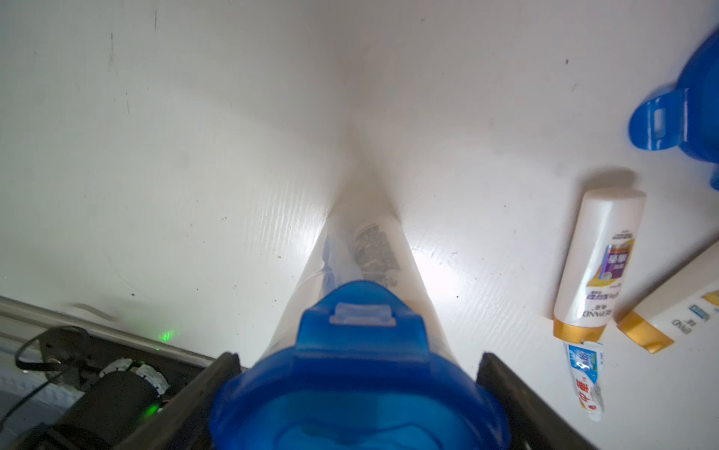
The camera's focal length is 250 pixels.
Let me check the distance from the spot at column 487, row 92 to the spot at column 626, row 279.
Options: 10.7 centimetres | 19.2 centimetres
19.2 centimetres
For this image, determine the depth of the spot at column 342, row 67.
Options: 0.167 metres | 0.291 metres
0.167 metres
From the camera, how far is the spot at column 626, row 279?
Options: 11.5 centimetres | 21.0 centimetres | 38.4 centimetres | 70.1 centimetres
21.0 centimetres
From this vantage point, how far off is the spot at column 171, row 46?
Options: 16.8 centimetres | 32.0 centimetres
16.8 centimetres
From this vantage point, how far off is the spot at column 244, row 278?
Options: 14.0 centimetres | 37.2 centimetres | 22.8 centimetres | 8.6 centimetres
22.8 centimetres
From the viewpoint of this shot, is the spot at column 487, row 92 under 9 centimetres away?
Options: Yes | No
No
